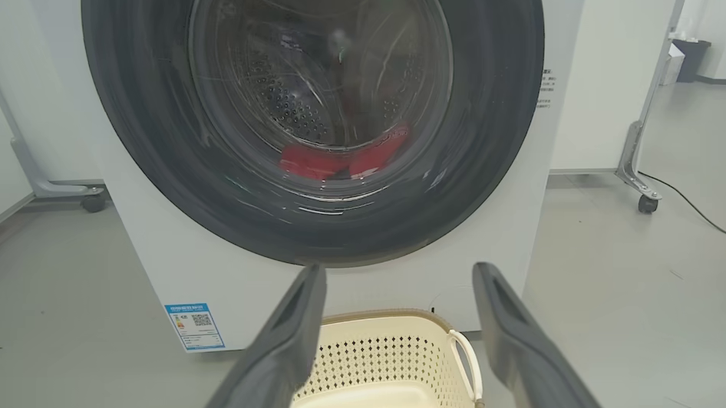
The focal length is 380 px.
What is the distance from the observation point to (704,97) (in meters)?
2.12

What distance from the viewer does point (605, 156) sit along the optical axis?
3.597 feet

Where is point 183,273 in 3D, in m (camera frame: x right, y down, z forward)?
(-0.260, 0.102, 0.558)

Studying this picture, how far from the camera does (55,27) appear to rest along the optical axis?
403 mm

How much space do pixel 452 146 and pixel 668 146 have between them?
5.017ft

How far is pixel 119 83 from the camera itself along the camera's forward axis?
0.40 m

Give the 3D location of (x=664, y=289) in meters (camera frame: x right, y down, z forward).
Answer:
(0.657, 0.185, 0.743)

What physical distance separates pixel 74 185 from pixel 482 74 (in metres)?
1.17

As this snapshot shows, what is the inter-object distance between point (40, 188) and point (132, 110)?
93.1 centimetres

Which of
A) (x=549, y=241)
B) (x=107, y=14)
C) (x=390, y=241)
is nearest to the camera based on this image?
(x=107, y=14)

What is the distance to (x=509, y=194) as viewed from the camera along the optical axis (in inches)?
18.96

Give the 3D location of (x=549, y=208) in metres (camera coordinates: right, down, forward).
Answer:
(0.532, 0.011, 1.026)

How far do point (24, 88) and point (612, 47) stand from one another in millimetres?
1505

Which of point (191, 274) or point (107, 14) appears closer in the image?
point (107, 14)

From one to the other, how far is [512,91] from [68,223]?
3.492 feet

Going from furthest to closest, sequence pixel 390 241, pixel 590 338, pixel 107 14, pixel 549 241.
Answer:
pixel 549 241, pixel 590 338, pixel 390 241, pixel 107 14

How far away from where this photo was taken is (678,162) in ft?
4.27

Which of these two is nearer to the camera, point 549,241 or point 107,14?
point 107,14

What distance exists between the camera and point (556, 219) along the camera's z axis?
0.98m

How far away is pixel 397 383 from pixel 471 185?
1.006 ft

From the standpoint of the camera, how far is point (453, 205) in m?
0.45

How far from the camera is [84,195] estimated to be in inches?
41.93

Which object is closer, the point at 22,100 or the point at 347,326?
the point at 347,326
